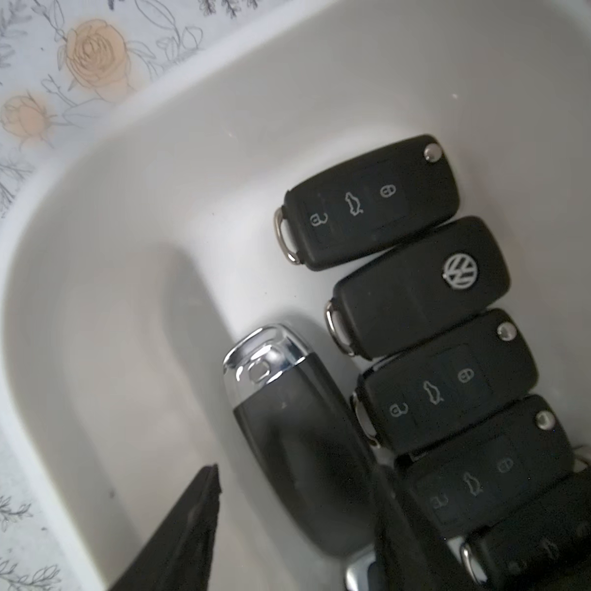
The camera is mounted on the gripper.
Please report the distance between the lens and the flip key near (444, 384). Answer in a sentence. As far as I can tell, the flip key near (444, 384) is 12.2cm from the camera.
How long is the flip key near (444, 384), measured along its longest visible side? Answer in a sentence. The length of the flip key near (444, 384) is about 6.4cm.
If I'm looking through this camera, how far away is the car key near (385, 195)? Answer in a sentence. The car key near (385, 195) sits 12.3cm from the camera.
